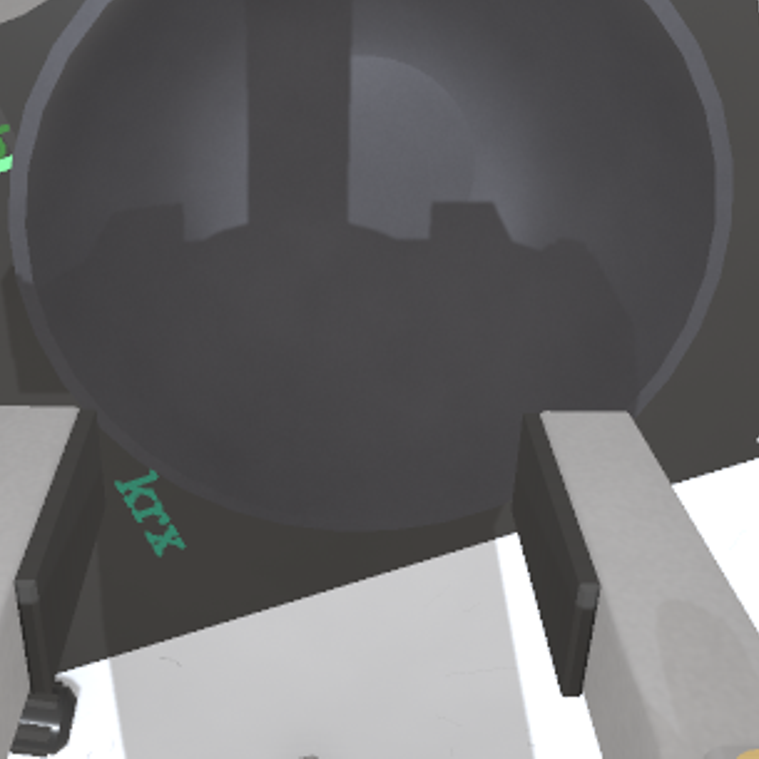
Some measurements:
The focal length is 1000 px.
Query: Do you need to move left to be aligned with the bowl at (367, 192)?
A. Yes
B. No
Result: B. No
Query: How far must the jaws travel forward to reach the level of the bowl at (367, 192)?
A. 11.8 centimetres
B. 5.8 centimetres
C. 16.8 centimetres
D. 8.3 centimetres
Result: A. 11.8 centimetres
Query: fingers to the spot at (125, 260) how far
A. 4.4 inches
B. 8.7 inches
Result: A. 4.4 inches
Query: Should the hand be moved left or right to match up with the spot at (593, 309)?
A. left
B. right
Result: B. right
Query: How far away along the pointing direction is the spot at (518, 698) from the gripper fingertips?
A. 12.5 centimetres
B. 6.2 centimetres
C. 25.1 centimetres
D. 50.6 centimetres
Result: A. 12.5 centimetres
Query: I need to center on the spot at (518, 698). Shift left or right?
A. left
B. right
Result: B. right
